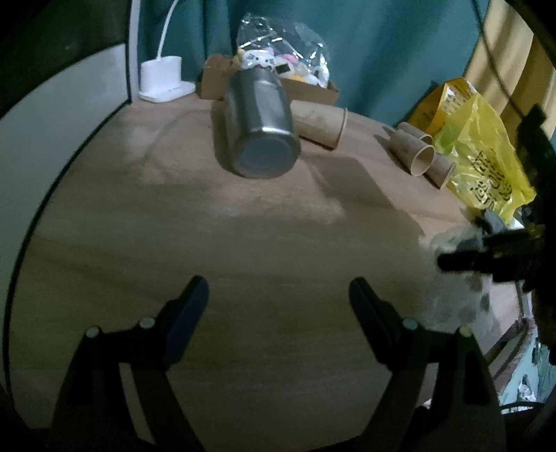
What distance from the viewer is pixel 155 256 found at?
0.503 ft

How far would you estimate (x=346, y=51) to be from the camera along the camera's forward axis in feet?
1.192

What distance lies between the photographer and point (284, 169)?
223 mm

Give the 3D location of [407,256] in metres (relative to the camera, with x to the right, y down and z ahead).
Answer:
(0.156, 0.036, 0.221)

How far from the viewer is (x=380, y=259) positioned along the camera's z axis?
20.8cm

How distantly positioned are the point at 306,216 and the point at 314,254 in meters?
0.045

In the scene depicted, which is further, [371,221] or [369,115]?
[369,115]

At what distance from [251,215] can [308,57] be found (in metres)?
0.362

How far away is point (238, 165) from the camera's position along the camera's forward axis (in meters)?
0.208

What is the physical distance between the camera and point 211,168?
8.95 inches

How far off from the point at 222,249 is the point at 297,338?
0.305 ft

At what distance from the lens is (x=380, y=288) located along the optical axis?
0.610 ft

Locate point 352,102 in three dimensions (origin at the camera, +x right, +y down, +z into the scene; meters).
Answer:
(0.200, -0.328, 0.476)

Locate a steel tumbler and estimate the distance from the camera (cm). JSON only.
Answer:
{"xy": [261, 125], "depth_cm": 18.0}

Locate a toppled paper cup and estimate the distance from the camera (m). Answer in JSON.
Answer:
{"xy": [321, 122], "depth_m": 0.272}

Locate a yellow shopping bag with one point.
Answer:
[483,156]

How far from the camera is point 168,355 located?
0.199 ft

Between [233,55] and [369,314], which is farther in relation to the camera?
[233,55]

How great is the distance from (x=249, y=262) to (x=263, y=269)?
0.013 meters

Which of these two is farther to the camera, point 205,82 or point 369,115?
point 369,115
